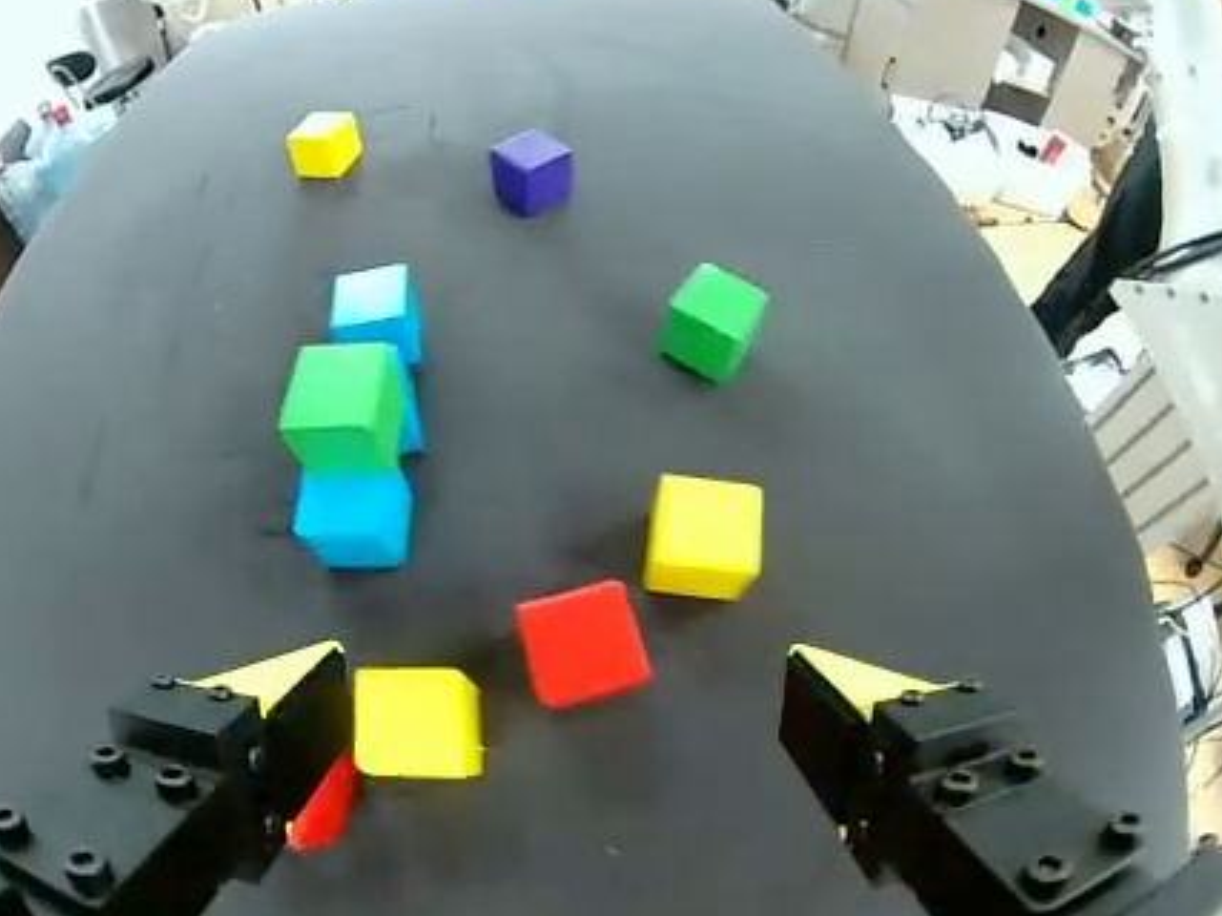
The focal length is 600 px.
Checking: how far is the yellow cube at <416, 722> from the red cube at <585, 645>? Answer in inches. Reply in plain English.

The segment joining the yellow cube at <416, 722> and the red cube at <585, 645> has a length of 2.0in.

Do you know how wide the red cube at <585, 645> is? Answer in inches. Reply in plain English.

Edge to edge, the red cube at <585, 645> spans 1.3in.

